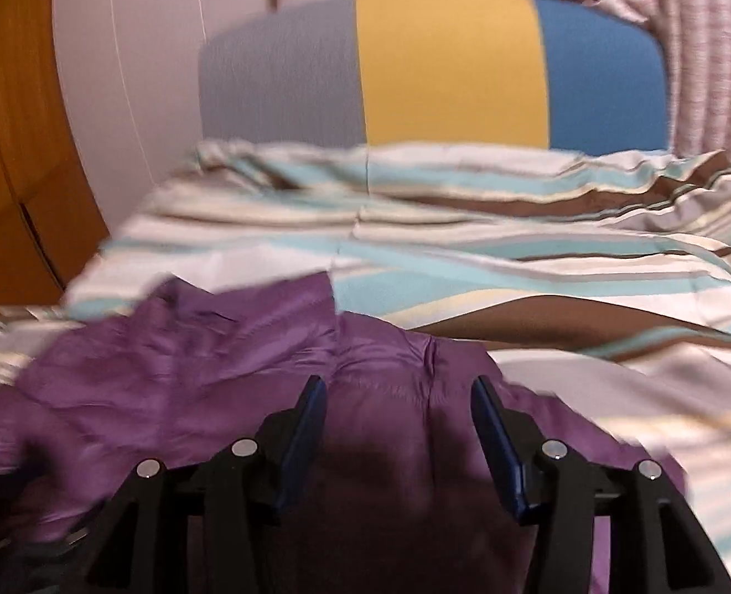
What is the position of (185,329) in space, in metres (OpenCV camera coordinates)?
(-0.136, 0.024, 0.233)

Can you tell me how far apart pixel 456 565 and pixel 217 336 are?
19.9cm

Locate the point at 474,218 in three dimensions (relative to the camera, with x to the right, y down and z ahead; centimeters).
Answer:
(15.8, -11.5, 47.5)

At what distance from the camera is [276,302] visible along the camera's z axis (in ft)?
0.76

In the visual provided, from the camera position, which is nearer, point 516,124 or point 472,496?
point 472,496

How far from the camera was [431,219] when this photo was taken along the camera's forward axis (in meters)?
0.48

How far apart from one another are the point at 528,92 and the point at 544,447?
0.71 meters

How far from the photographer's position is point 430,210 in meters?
0.51

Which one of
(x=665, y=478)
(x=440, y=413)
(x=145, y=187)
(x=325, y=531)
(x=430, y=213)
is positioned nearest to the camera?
(x=665, y=478)

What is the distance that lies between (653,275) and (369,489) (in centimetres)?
38.3

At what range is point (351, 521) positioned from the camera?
0.12 meters

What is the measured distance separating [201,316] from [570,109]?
751mm

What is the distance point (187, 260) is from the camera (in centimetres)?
37.7

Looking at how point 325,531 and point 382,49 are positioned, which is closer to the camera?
point 325,531

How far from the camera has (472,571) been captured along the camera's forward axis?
0.10 m

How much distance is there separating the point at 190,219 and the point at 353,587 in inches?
20.88

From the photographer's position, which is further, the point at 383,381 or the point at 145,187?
the point at 145,187

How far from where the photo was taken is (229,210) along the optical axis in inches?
19.61

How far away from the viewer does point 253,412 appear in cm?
17.4

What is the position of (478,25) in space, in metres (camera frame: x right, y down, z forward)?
(0.210, -0.550, 0.497)

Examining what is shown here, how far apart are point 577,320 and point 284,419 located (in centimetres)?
20.2

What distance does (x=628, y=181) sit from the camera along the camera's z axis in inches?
20.49

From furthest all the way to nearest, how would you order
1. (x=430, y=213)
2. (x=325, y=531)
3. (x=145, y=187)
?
(x=145, y=187) > (x=430, y=213) > (x=325, y=531)
